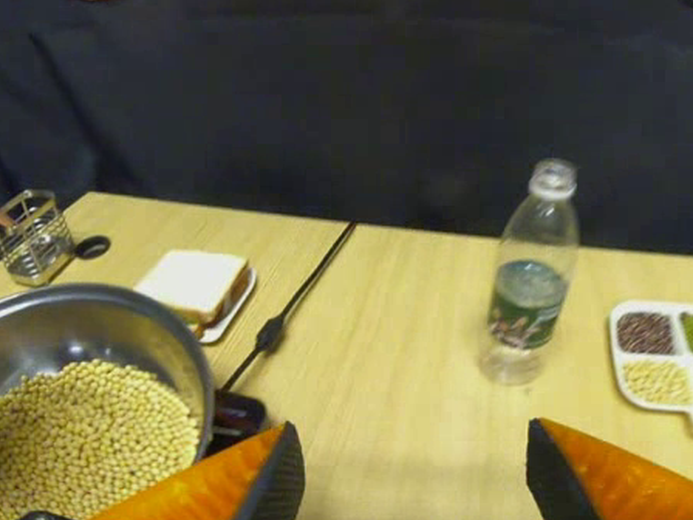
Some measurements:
pixel 686,64 camera depth (centimetres) = 44.2
pixel 634,188 camera depth (centimetres) = 56.2
pixel 472,113 camera depth (centimetres) = 58.5
pixel 269,8 camera depth (centimetres) = 55.5
